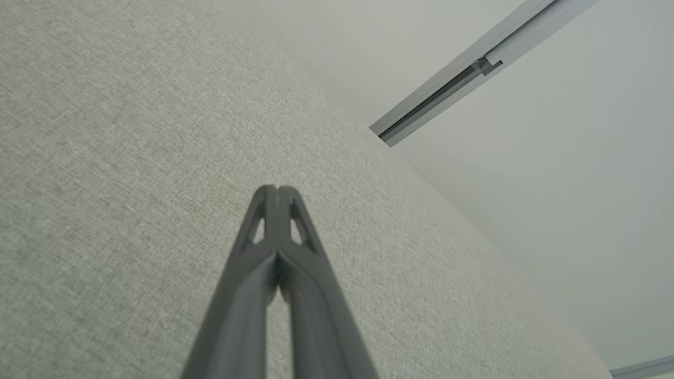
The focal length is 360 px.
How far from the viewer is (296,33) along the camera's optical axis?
65.8 centimetres

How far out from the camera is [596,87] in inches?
26.87

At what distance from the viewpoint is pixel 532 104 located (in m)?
0.71

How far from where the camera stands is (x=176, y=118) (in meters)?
0.20

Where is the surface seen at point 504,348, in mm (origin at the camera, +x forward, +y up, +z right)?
(340, -138, 144)

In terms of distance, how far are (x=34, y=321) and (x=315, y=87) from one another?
0.33 meters

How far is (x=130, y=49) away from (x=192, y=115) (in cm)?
5.6

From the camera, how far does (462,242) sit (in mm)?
419

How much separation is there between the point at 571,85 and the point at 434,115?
233mm

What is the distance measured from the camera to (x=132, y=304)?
0.442 ft

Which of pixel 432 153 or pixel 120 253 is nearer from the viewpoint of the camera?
pixel 120 253

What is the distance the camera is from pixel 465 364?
0.925ft

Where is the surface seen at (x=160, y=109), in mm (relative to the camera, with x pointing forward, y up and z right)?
(195, 46, -100)

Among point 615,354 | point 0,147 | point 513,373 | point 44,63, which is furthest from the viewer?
point 615,354

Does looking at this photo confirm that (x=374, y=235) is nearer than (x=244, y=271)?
No

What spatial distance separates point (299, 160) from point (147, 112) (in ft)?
0.38

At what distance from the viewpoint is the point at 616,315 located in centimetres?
100.9

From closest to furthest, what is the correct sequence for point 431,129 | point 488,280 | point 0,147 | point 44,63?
point 0,147 → point 44,63 → point 488,280 → point 431,129

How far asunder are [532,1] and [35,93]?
68.8 centimetres

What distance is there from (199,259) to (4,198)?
0.08m

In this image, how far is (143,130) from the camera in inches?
7.03

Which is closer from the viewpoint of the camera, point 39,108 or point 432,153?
point 39,108

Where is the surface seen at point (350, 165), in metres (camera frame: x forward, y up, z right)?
(0.329, 0.021, 0.012)
